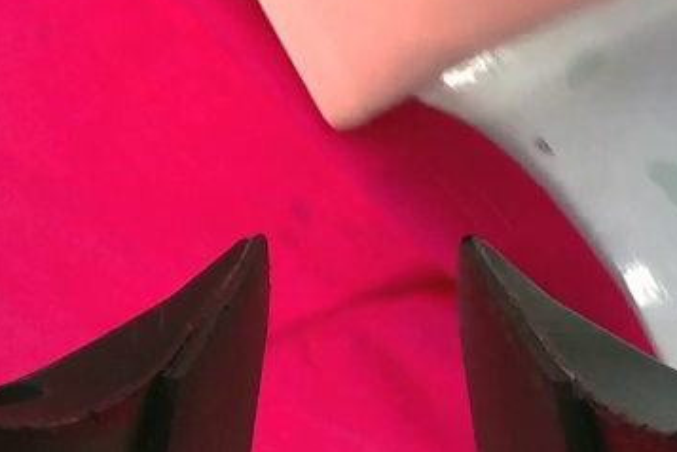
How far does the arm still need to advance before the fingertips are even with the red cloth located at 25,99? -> 115 mm
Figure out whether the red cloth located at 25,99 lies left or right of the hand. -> left
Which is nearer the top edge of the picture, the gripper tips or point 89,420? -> the gripper tips
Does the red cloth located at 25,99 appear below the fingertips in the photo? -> no
